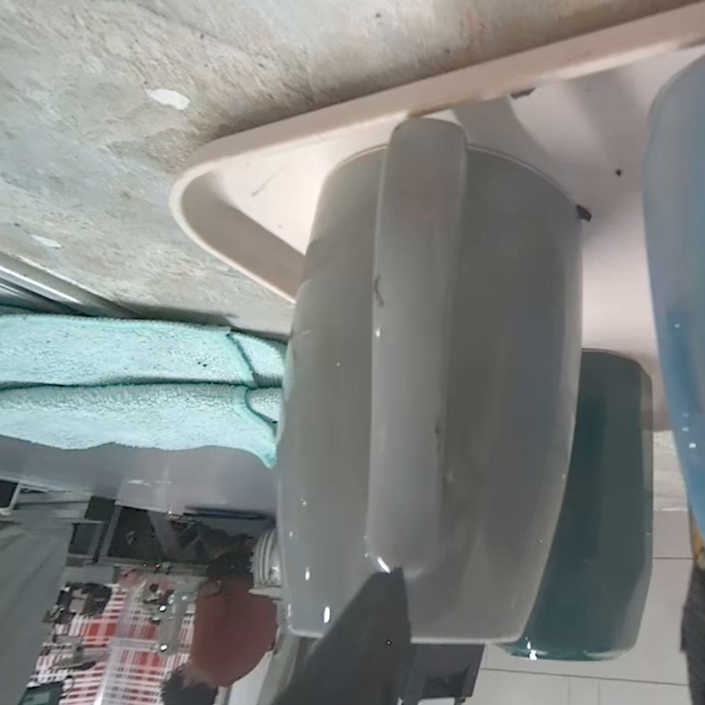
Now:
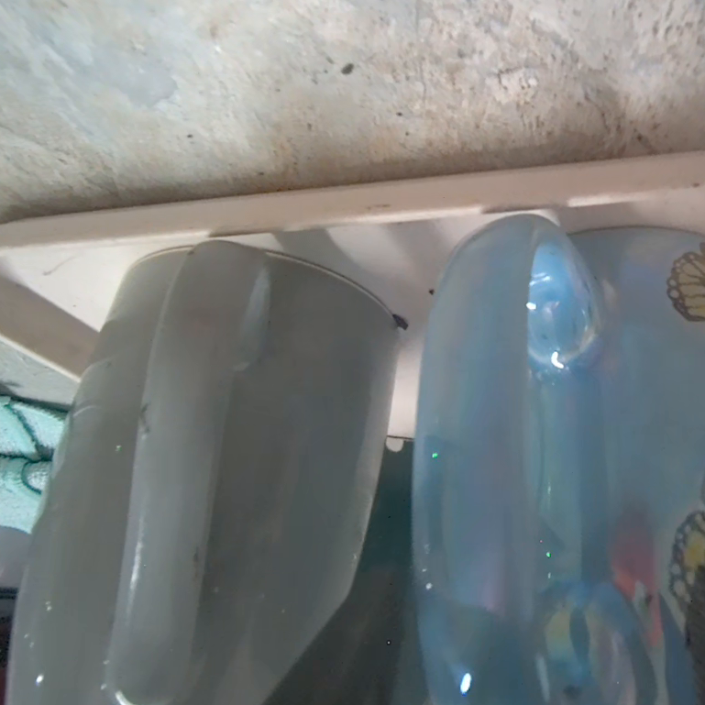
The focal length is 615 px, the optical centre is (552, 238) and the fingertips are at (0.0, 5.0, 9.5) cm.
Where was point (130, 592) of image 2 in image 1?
[381, 465]
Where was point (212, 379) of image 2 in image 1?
[431, 262]
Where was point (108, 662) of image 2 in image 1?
[367, 535]
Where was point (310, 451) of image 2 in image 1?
[519, 340]
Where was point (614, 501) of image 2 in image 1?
out of view
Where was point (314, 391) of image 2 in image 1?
[516, 279]
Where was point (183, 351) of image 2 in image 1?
[404, 232]
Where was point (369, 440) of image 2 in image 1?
[568, 339]
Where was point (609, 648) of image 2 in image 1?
out of view
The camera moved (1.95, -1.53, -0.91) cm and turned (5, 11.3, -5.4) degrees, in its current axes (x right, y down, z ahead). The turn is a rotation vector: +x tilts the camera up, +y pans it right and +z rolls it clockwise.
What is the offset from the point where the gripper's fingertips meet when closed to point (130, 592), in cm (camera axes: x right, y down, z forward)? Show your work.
Same point in image 1: (381, 465)
Lens distortion: small
Without the rotation = (381, 465) rotated by (-5, -11.3, 5.4) degrees = (204, 525)
Shift in x = 204 − 130 = 74 px
Pixels from centre = 204 − 552 = -348 px
Depth = (focal length × move right − pixels from centre × move ahead) ÷ shift = (615 × 1.95 − (-348) × (-0.91)) ÷ 74 = (1199.25 − 316.68) ÷ 74 = 882.57 ÷ 74 = 11.9 cm
Right of the camera ≈ -8.1 cm
Down from the camera ≈ 6.4 cm
From the fingertips = (right, down, depth) − fingertips = (-8.1, 6.4, 11.9) − (0.0, 5.0, 9.5) = (-8.1, 1.4, 2.4) cm
If I closed now, would that point be between the fingertips? no
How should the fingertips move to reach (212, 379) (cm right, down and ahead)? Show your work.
Same point in image 1: (431, 262)
Lens distortion: small, but non-square pixels can throw off triangulation
Estimated depth ≈ 11.9 cm
Right of the camera ≈ -6.6 cm
Down from the camera ≈ 2.5 cm
From the fingertips = (right, down, depth) − fingertips = (-6.6, 2.5, 11.9) − (0.0, 5.0, 9.5) = (-6.6, -2.5, 2.4) cm
If I closed now, would that point be between the fingertips? no
